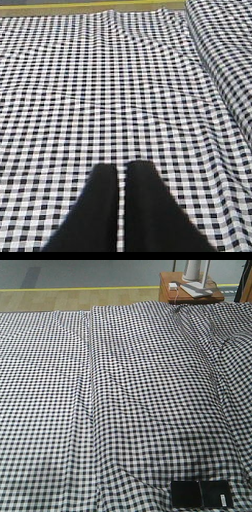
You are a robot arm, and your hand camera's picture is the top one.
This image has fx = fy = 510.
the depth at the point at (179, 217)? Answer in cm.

I'd estimate 9.1 centimetres.

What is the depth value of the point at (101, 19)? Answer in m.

I'd estimate 1.421 metres.

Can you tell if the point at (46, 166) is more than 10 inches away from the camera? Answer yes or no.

Yes.

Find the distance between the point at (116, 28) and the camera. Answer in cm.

Around 134.9 centimetres.

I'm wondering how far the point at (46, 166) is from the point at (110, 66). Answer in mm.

Just about 382 millimetres.

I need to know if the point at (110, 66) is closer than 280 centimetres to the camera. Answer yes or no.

Yes.

